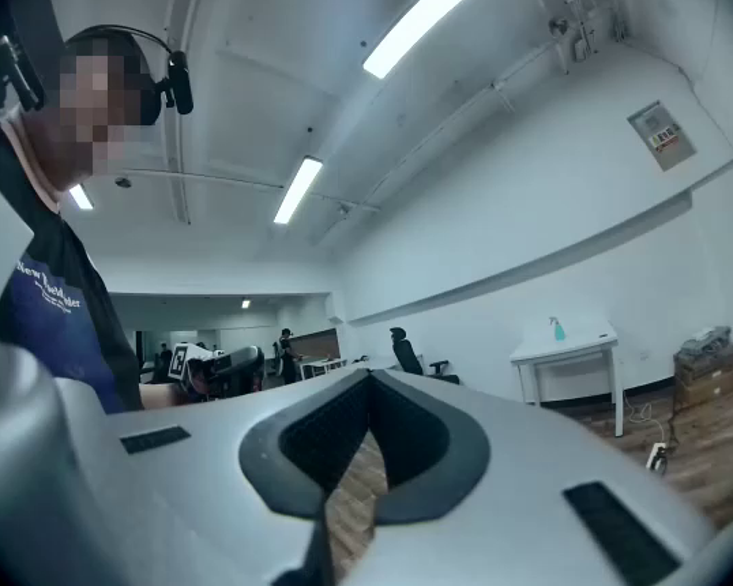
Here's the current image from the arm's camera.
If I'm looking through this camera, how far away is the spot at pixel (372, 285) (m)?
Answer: It's 3.314 meters away.
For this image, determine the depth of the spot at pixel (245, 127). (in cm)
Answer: Looks like 162.8 centimeters.
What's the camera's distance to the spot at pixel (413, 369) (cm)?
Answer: Somewhere near 229.2 centimeters.
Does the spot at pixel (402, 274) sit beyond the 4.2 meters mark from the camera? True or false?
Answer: False
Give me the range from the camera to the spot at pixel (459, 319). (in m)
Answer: 2.313 meters from the camera.
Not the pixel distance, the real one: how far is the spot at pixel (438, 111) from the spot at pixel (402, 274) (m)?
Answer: Best guess: 2.047 meters.
